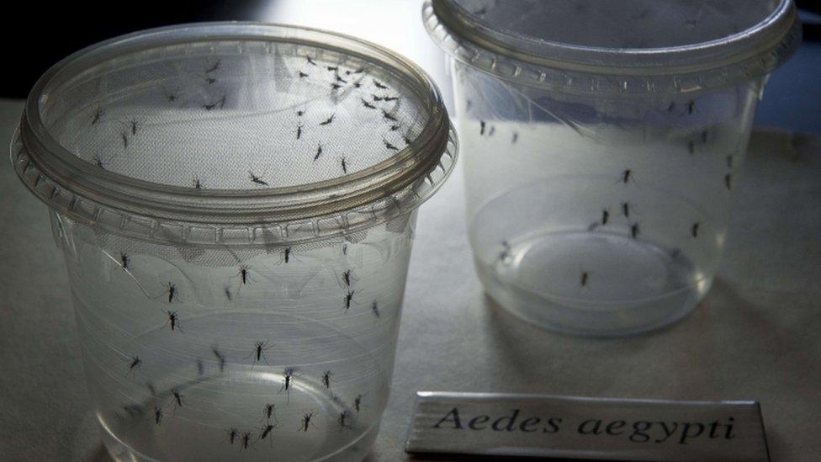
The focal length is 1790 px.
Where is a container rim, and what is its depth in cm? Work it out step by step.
Position in the image: (233, 206)
Edges: (11, 156), (455, 149)
Span in the image = sqrt((455 - 11)^2 + (156 - 149)^2) = 444 px
Actual span: about 10.9 cm
Depth = focal length * actual span / span in the image = 1790 * 10.9 / 444 = 43.9 cm
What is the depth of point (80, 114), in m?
0.48
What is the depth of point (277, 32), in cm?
51.4
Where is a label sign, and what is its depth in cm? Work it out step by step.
Position in the image: (587, 427)
Edges: (410, 424), (764, 434)
Span in the image = sqrt((764 - 410)^2 + (434 - 424)^2) = 354 px
Actual span: about 10.2 cm
Depth = focal length * actual span / span in the image = 1790 * 10.2 / 354 = 51.6 cm
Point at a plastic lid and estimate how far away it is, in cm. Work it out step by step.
Position in the image: (234, 134)
Edges: (15, 137), (452, 134)
Span in the image = sqrt((452 - 15)^2 + (137 - 134)^2) = 437 px
Actual span: about 11.6 cm
Depth = focal length * actual span / span in the image = 1790 * 11.6 / 437 = 47.5 cm
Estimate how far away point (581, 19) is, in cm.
54.2
